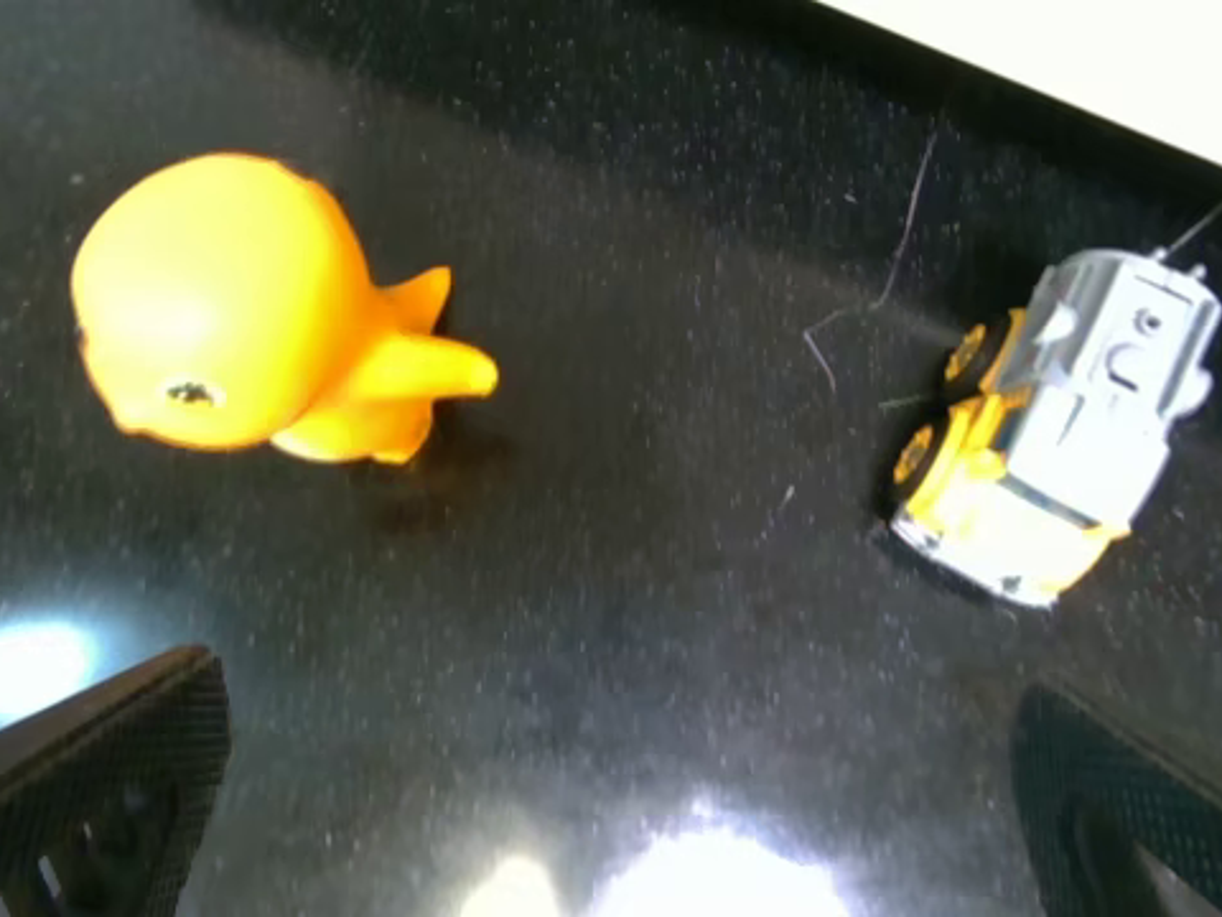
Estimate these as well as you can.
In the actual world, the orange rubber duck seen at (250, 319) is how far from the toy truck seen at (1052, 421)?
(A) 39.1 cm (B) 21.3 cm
B
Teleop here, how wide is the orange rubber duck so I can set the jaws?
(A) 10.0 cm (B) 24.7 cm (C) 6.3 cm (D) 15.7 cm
C
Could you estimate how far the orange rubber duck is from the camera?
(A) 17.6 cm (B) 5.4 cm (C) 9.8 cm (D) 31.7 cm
A
